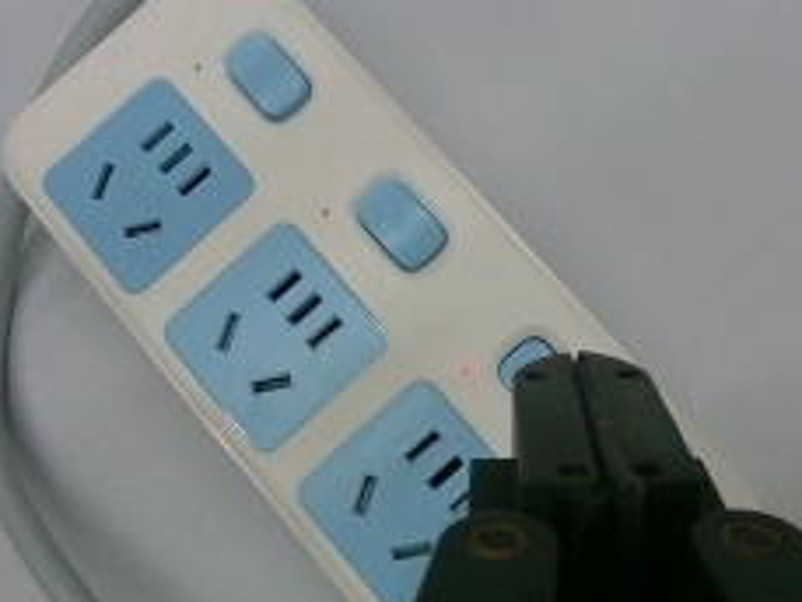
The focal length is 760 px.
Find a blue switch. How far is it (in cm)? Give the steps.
Location: (264, 71)
Opposite edges: (247, 97), (287, 57)
Apparent size = sqrt((287 - 247)^2 + (97 - 57)^2) = 57 px
Physical size: about 1.1 cm
Depth = focal length * physical size / apparent size = 760 * 1.1 / 57 = 14.7 cm
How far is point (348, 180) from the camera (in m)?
0.15
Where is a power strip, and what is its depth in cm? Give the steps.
Location: (330, 295)
Opposite edges: (182, 391), (444, 158)
Apparent size = sqrt((444 - 182)^2 + (391 - 158)^2) = 351 px
Physical size: about 6.9 cm
Depth = focal length * physical size / apparent size = 760 * 6.9 / 351 = 14.9 cm
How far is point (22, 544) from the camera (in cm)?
16.0
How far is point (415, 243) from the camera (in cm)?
14.6
